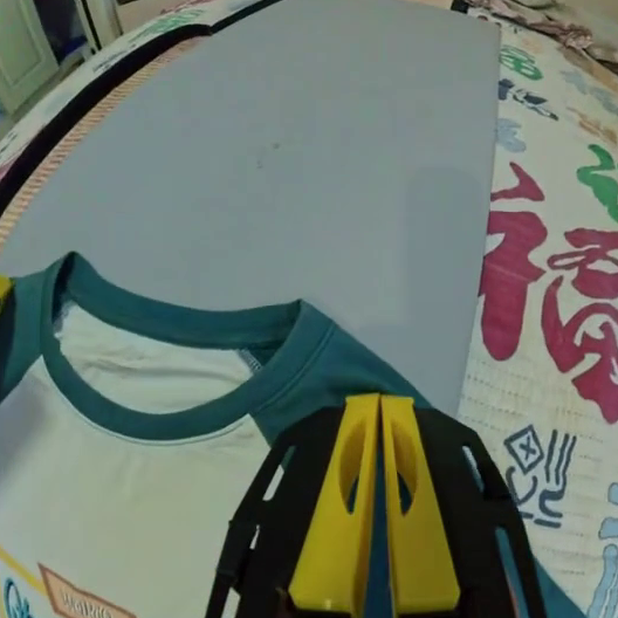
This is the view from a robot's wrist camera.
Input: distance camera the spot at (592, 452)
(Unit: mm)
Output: Measured from the camera, the spot at (592, 452) is 160 mm away.
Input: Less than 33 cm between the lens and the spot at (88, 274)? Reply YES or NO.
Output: YES
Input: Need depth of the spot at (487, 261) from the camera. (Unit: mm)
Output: From the viewpoint of this photo, the spot at (487, 261) is 232 mm away.
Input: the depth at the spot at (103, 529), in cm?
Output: Relative to the camera, the spot at (103, 529) sits at a depth of 15.8 cm.
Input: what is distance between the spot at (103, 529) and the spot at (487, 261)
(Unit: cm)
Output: distance from the spot at (103, 529) to the spot at (487, 261) is roughly 32.7 cm
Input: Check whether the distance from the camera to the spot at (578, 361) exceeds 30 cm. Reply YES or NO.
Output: NO
